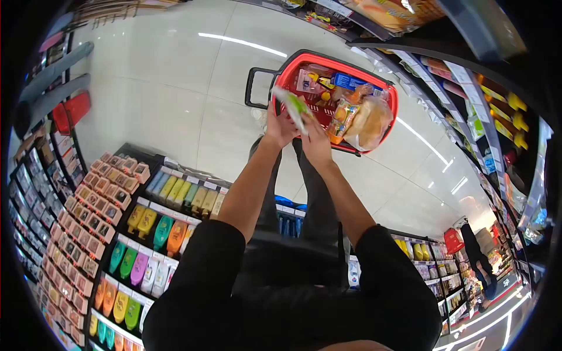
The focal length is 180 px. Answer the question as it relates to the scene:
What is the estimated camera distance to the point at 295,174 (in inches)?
59.76

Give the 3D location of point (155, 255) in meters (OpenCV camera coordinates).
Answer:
(-0.655, 0.398, 0.693)

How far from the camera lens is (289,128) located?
52.1cm

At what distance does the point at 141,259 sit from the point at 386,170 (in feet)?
5.896

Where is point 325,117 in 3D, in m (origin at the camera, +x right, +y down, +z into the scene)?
(0.214, -0.304, 0.850)

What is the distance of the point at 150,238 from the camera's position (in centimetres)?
83.9

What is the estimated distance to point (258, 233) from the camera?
19.93 inches

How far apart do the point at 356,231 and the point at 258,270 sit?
0.280m

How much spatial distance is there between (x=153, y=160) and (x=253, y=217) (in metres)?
1.132

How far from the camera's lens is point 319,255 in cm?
48.3

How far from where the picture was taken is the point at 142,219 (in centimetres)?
79.4

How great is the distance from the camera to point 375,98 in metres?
0.517

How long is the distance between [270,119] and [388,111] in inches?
15.83

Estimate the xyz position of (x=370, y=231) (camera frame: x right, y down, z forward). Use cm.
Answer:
(20.4, 12.4, 37.3)

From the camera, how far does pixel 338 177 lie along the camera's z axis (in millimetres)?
445

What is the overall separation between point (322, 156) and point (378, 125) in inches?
10.69

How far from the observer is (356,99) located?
530mm
